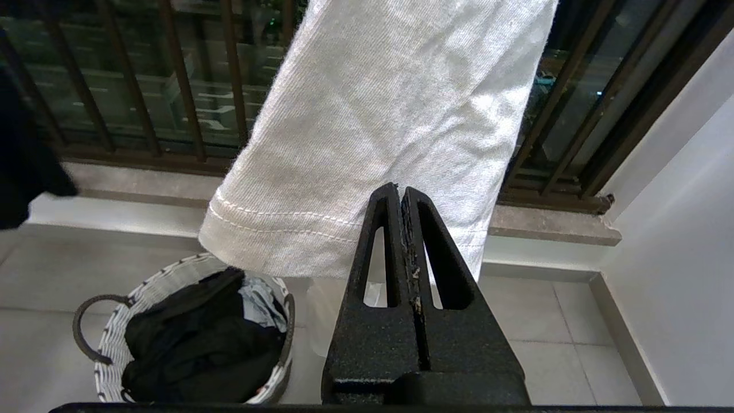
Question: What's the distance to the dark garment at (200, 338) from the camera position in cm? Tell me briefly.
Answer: The z-distance from the camera to the dark garment at (200, 338) is 71.3 centimeters.

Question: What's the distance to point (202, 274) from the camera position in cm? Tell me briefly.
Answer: The z-distance from the camera to point (202, 274) is 85.6 centimeters.

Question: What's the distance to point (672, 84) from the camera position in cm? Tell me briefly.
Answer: The z-distance from the camera to point (672, 84) is 86.9 centimeters.

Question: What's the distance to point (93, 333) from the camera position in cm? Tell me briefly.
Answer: The z-distance from the camera to point (93, 333) is 100.9 centimeters.

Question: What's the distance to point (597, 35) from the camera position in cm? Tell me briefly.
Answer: The z-distance from the camera to point (597, 35) is 81.8 centimeters.

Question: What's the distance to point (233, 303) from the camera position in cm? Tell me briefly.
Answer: The z-distance from the camera to point (233, 303) is 82.3 centimeters.

